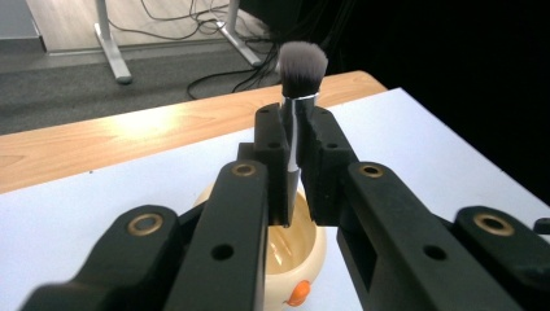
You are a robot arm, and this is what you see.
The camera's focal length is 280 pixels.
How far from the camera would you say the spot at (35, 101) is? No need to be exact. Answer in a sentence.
The distance between the lens and the spot at (35, 101) is 43 in.
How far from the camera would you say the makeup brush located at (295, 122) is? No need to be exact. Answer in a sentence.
The distance between the lens and the makeup brush located at (295, 122) is 4 in.
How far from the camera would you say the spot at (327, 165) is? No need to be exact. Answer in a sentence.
The distance between the lens and the spot at (327, 165) is 3 in.
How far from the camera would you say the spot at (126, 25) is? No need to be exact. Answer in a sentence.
The distance between the lens and the spot at (126, 25) is 63 in.
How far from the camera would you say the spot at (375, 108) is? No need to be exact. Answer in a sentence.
The distance between the lens and the spot at (375, 108) is 21 in.
